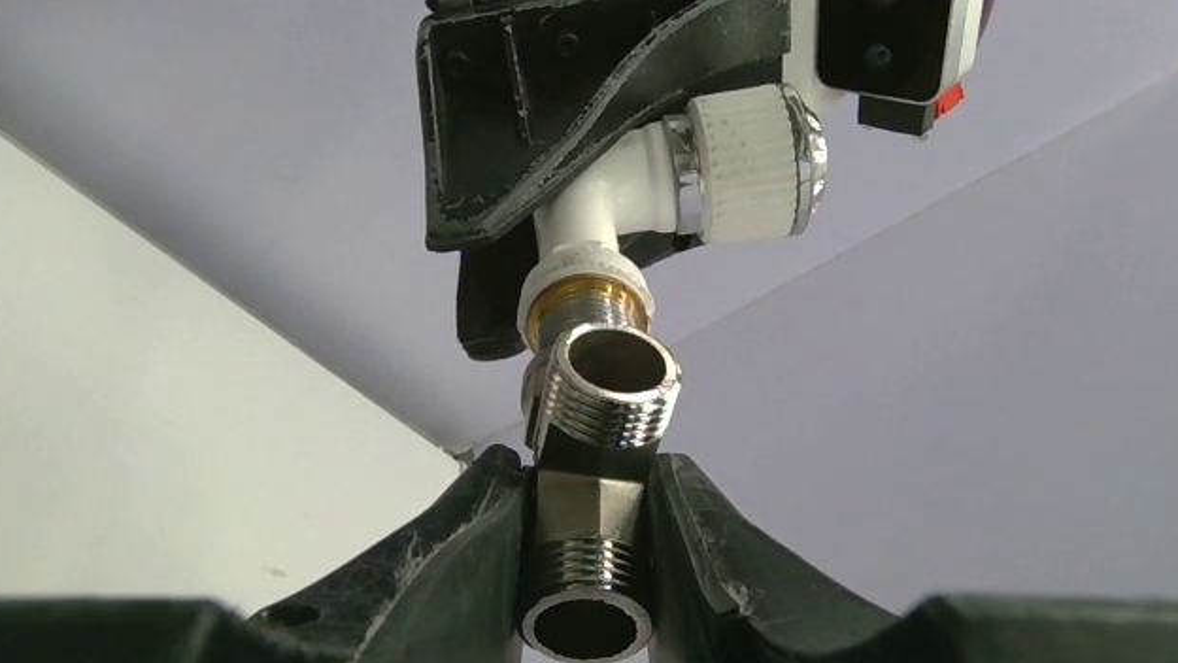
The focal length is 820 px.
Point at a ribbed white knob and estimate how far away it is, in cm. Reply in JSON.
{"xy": [748, 144], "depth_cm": 19.3}
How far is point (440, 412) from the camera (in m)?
1.054
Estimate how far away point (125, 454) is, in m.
0.618
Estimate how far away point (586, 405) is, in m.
0.123
